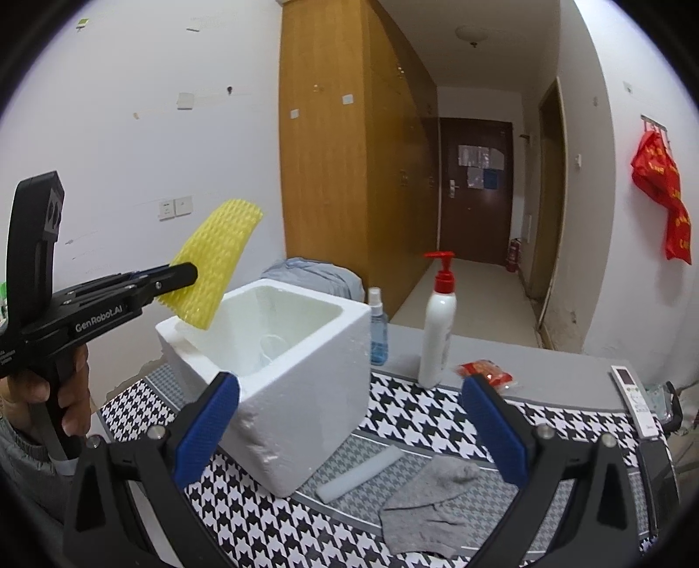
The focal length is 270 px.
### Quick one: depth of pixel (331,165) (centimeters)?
136 centimeters

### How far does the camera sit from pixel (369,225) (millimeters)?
1438 millimeters

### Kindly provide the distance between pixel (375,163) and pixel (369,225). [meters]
0.36 meters

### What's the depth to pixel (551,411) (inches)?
11 inches

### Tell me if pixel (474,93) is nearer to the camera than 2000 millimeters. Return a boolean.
False

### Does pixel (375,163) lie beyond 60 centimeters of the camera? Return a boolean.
True

